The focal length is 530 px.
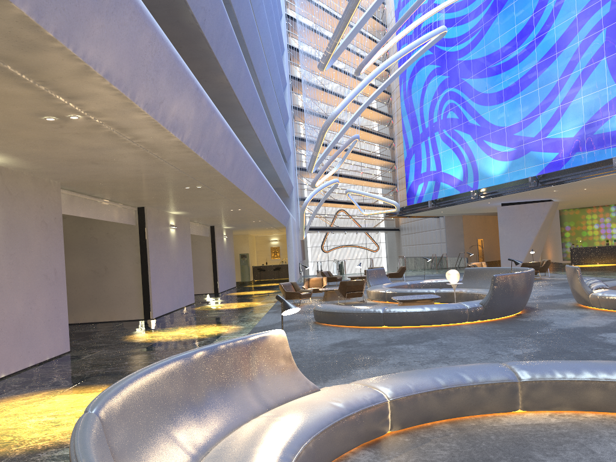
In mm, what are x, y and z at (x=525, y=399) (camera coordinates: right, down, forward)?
(2048, 1418, 5021)

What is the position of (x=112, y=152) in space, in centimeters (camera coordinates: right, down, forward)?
(-307, -152, 836)

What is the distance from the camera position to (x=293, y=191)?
3954 cm

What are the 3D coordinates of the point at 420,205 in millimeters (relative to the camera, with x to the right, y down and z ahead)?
(7697, -3004, 36578)

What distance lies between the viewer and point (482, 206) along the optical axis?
3571 cm

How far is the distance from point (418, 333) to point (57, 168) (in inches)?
287

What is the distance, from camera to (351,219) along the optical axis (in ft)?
170

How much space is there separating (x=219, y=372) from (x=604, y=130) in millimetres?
24366

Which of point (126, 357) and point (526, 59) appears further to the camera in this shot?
point (526, 59)

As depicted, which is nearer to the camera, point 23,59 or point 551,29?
point 23,59

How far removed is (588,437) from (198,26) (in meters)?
9.03

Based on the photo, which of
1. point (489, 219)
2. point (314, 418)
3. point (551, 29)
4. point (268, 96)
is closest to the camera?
point (314, 418)

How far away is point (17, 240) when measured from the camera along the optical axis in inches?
361

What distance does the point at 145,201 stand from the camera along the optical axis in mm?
14991

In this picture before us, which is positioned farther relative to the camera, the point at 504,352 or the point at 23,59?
the point at 504,352

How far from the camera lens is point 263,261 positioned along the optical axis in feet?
144

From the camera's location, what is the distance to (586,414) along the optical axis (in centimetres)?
499

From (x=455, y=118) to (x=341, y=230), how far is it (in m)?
18.2

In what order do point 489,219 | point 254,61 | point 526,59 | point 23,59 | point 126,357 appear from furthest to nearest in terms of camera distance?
point 489,219 > point 526,59 > point 254,61 > point 126,357 > point 23,59

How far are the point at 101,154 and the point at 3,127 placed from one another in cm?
199

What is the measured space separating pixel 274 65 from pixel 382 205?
31803 millimetres

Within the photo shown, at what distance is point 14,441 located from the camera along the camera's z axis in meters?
5.29

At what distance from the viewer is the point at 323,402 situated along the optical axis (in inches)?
174
